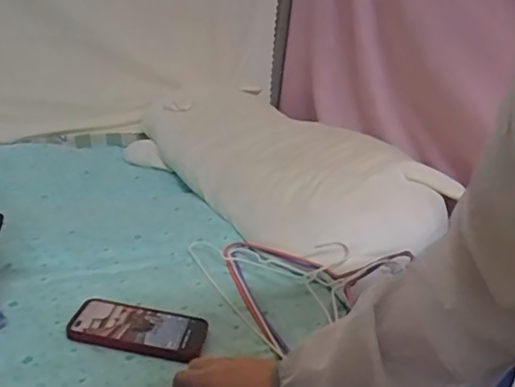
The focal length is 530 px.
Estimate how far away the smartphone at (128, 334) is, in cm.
66.4
